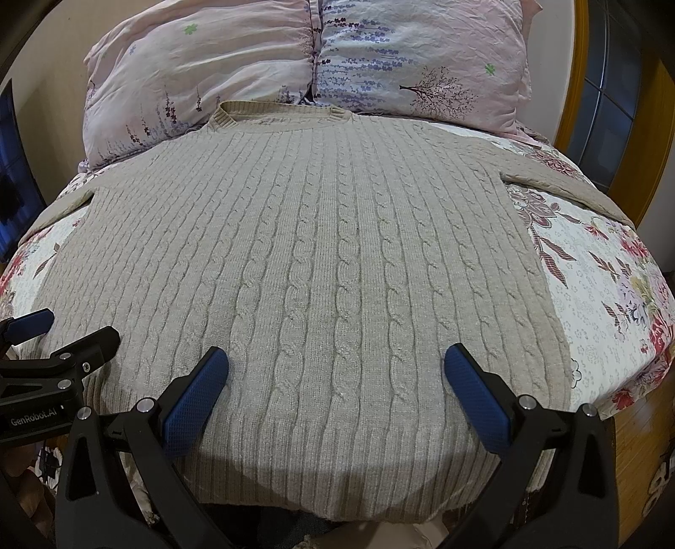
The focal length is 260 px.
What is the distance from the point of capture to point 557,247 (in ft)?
0.53

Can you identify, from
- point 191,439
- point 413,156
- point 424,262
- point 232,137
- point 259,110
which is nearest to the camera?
point 191,439

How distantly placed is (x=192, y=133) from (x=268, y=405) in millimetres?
445

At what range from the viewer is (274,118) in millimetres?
360

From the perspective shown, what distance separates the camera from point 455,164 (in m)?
0.24

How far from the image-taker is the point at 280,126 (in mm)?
335

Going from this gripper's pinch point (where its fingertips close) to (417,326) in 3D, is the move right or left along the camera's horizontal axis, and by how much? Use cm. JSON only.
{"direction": "right", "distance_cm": 3.7}

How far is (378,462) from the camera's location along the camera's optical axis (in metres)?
0.08

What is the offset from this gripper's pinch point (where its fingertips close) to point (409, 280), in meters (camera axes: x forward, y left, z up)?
(0.005, -0.038, 0.034)

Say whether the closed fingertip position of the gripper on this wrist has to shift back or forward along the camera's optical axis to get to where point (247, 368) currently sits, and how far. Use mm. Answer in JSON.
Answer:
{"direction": "back", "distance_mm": 25}

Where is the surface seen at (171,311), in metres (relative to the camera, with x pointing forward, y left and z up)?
(0.122, 0.090, -0.021)

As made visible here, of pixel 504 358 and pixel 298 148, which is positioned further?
pixel 298 148

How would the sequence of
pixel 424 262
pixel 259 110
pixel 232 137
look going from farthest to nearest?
pixel 259 110 > pixel 232 137 > pixel 424 262

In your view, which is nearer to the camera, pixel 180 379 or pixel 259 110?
pixel 180 379

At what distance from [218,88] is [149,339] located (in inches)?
16.08

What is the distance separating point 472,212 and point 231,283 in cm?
17.7

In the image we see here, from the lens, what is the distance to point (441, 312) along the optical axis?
0.12 meters

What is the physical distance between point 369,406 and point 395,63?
473 mm

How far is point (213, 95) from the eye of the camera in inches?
12.62

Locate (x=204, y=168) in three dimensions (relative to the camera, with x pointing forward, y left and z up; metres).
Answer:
(0.248, 0.147, 0.119)

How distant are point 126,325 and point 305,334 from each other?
11.1 centimetres

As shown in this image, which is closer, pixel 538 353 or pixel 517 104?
pixel 538 353

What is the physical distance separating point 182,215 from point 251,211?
0.212 feet

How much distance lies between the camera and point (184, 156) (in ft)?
0.95

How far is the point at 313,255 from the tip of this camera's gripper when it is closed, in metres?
0.05

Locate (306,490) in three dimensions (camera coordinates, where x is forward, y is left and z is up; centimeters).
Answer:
(7.1, 1.1, -8.0)

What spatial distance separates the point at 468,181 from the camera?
8.30 inches
